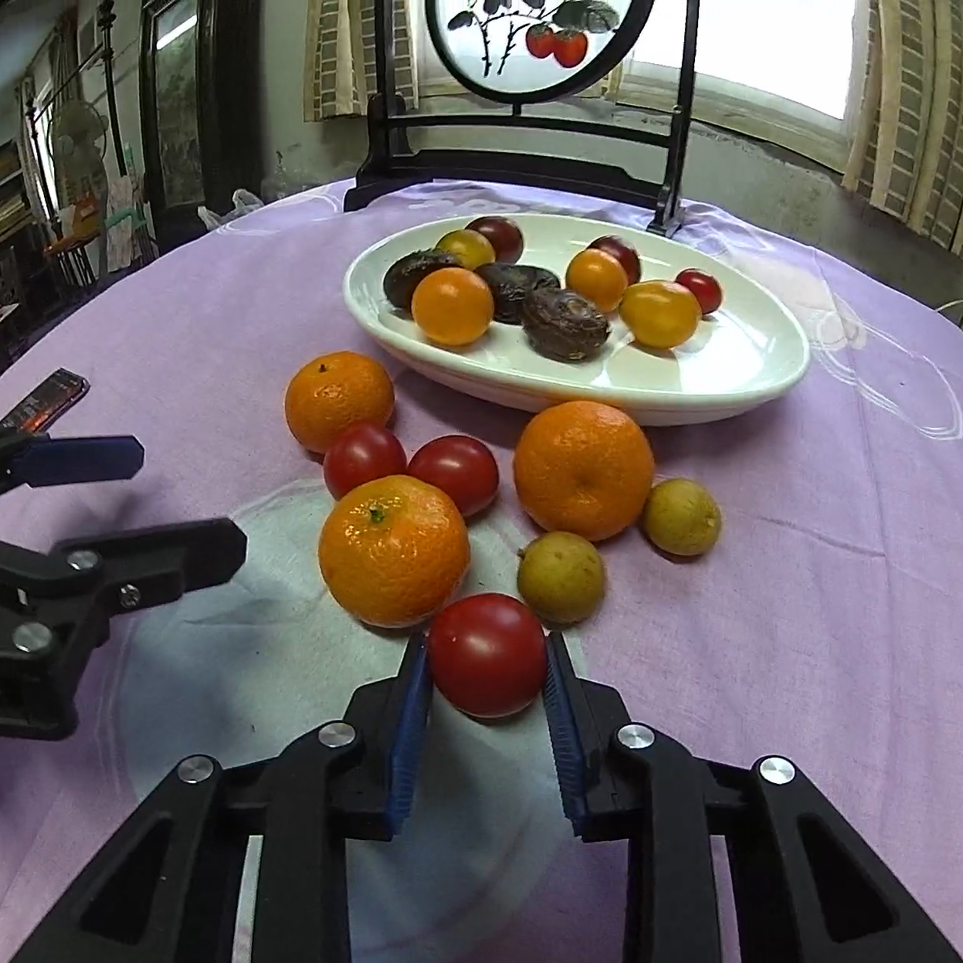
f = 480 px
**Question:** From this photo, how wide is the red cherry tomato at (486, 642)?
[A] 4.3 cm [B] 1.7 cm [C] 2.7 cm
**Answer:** [C]

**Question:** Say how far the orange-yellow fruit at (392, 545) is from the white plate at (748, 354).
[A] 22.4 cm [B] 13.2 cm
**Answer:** [A]

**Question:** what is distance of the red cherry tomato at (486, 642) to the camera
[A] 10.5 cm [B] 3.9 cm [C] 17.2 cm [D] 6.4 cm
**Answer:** [A]

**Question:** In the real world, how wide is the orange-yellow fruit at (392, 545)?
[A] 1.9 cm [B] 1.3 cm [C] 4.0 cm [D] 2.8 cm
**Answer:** [C]

